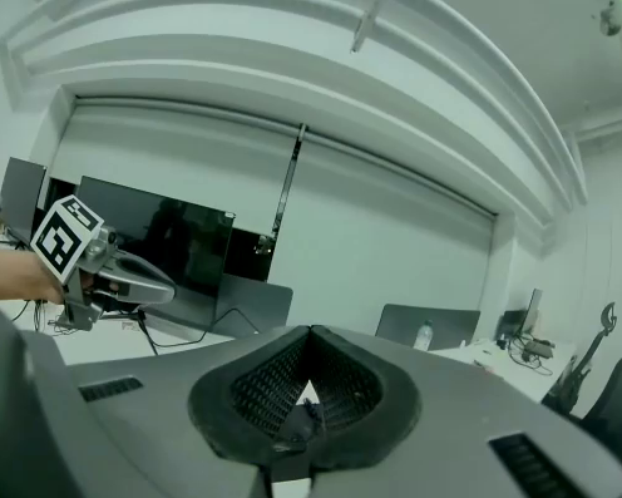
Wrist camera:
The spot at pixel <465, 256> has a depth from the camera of 124.4 centimeters.
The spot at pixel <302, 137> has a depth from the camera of 94.5 centimeters.
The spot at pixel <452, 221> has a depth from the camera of 119.7 centimeters.
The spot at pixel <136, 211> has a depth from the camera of 45.0 centimeters.
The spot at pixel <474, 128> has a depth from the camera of 81.8 centimeters.
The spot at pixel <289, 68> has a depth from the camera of 71.2 centimeters.
